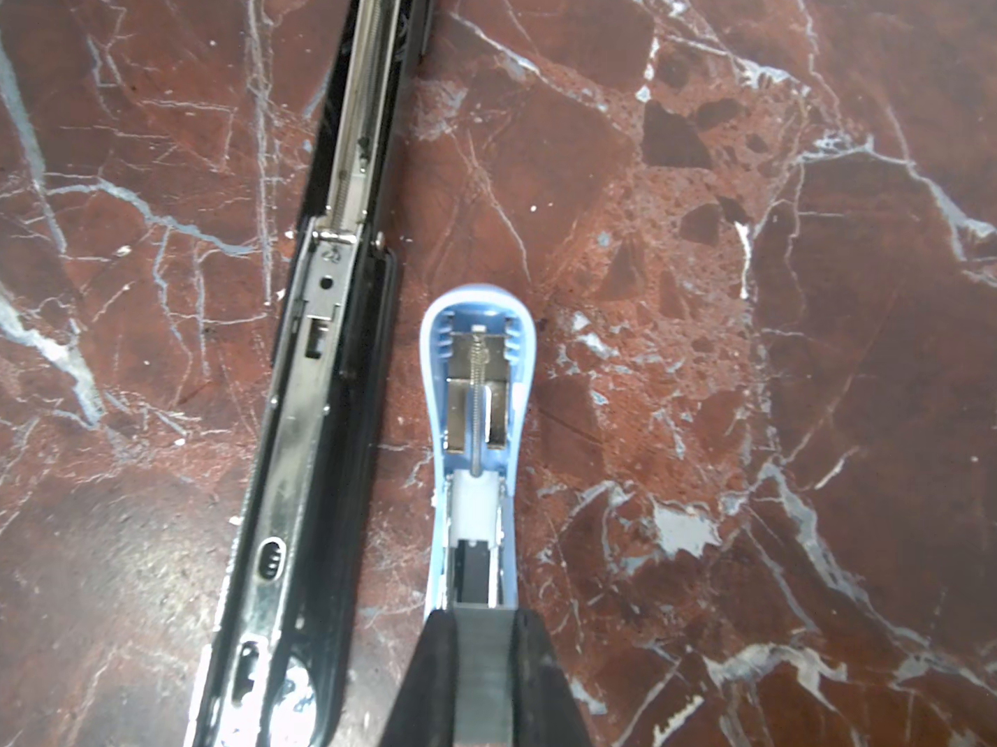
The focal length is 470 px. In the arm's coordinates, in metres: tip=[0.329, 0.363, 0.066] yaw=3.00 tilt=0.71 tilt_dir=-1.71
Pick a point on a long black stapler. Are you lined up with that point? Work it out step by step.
Long black stapler: at (325, 345)
Going straight down, the gripper lands at: (472, 631)
Offset right in the picture ≈ -0.042 m
Offset up in the picture ≈ 0.064 m
Picture right, in the arm's axes = (cos(yaw), sin(yaw)) = (cos(3.00), sin(3.00)) = (-0.990, 0.141)
Picture up, in the arm's axes = (-sin(yaw), cos(yaw)) = (-0.141, -0.990)
Move = offset right * picture right + offset up * picture up = -0.042 * (-0.990, 0.141) + 0.064 * (-0.141, -0.990) = (0.033, -0.069) m
Goal = tip + move = (0.329, 0.363) + (0.033, -0.069) = (0.362, 0.294) m
Distance to move = sqrt(0.033^2 + (-0.069)^2) = 0.076 m
Lined up (within 0.02 m)? 0.076 >= 0.02, so no
